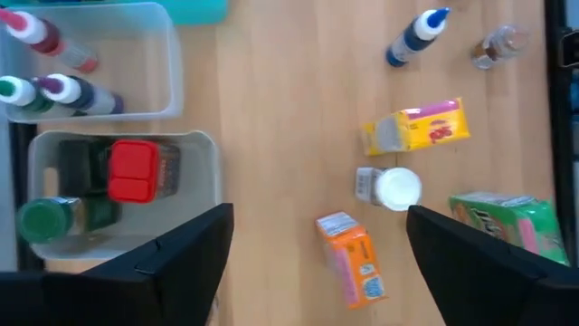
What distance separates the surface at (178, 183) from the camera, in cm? Somewhere near 38.9 cm.
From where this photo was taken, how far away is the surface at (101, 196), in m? I'd estimate 0.334 m.
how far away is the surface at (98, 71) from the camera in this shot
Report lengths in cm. I'd say 38.6 cm.
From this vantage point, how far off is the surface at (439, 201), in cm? That's 41.0 cm.
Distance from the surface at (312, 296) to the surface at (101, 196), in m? Close to 0.294 m.
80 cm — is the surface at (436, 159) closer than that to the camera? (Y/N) Y
